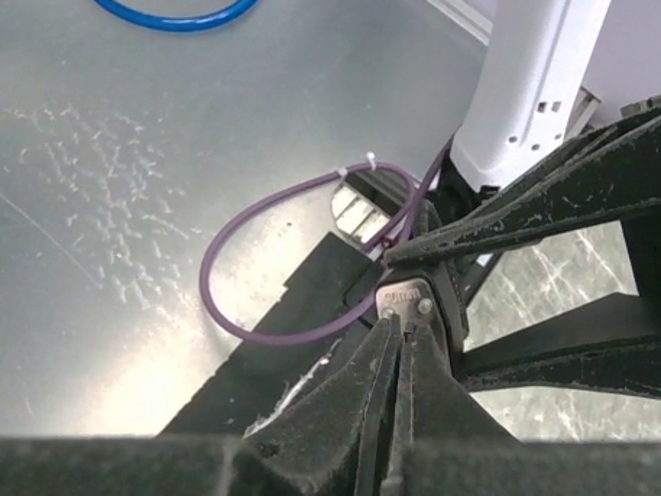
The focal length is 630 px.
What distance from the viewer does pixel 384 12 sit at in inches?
26.68

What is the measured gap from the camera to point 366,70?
0.64 m

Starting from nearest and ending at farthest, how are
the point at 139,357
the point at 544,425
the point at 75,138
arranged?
the point at 139,357
the point at 544,425
the point at 75,138

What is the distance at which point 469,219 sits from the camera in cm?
18.6

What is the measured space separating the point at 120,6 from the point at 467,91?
33.9 centimetres

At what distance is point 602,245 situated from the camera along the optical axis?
0.60 meters

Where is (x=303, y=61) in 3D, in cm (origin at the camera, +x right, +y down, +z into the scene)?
(-2.4, -18.2, 62.6)

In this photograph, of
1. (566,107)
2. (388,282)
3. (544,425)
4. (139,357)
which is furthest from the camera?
(544,425)

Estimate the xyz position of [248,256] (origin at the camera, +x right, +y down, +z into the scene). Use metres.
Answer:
(-0.064, 0.007, 0.526)

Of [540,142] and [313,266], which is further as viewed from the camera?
[313,266]

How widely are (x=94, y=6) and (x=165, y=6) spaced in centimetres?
6.0

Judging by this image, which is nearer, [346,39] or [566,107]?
[566,107]

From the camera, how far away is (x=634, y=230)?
0.541ft

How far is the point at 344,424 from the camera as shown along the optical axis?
8.5cm

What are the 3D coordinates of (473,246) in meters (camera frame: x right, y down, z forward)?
(0.039, 0.000, 0.168)

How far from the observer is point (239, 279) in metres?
0.52

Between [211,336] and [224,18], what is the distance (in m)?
0.31

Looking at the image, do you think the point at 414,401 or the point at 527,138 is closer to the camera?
the point at 414,401

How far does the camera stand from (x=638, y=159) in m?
0.13

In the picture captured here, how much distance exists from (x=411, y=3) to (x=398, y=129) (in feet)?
0.58

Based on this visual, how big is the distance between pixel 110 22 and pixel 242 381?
0.35 meters

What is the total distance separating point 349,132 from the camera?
1.968 ft
